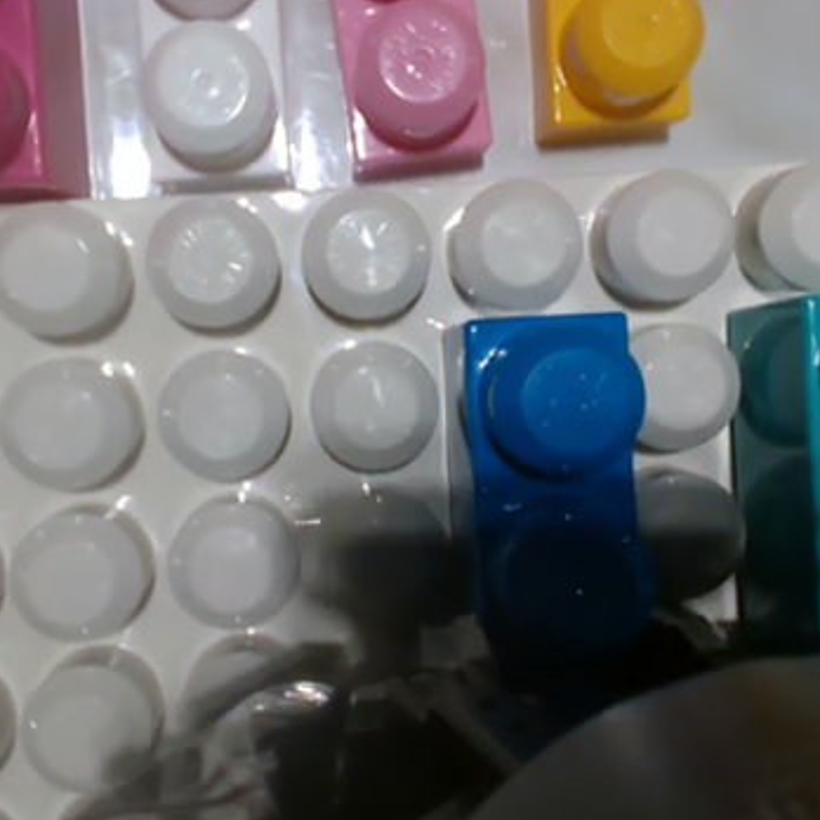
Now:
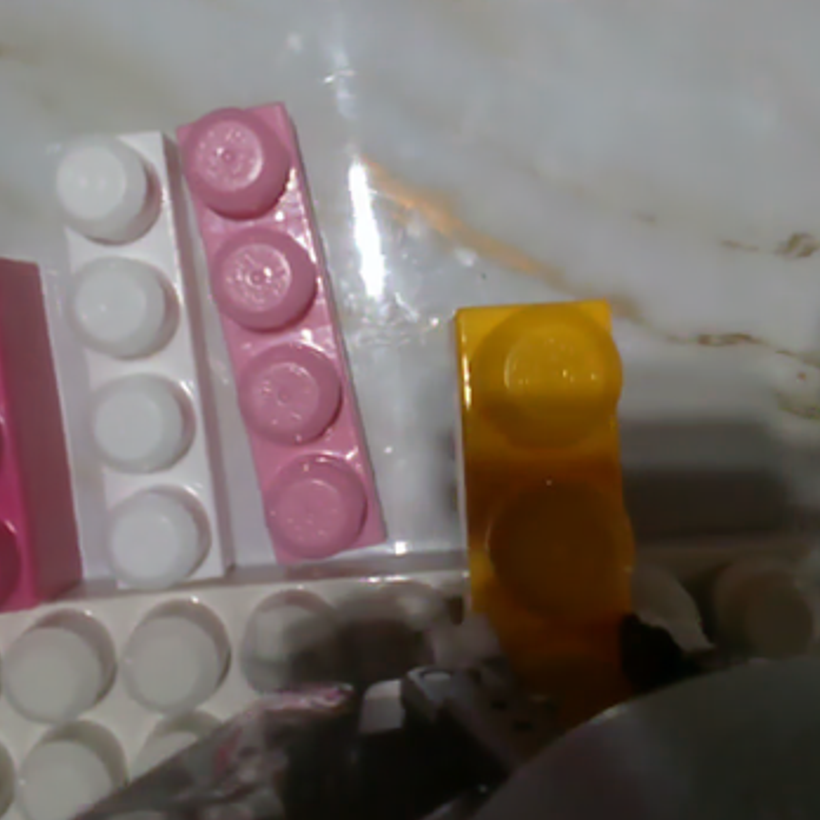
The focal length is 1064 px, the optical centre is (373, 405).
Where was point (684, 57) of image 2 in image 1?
out of view
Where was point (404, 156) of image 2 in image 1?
out of view
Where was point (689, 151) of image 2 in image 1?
out of view
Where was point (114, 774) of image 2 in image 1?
[132, 392]
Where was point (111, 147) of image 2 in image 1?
out of view
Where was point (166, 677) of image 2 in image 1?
[211, 266]
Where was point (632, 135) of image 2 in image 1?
out of view
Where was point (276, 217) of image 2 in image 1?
out of view
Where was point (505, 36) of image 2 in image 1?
out of view
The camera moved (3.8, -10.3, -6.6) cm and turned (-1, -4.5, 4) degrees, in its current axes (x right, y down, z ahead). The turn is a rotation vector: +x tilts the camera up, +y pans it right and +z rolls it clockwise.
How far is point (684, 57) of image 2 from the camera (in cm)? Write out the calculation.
Same point in image 1: out of view, so can't triangulate
Depth ≈ 30.6 cm
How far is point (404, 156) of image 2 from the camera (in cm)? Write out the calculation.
Same point in image 1: out of view, so can't triangulate
Depth ≈ 31.0 cm
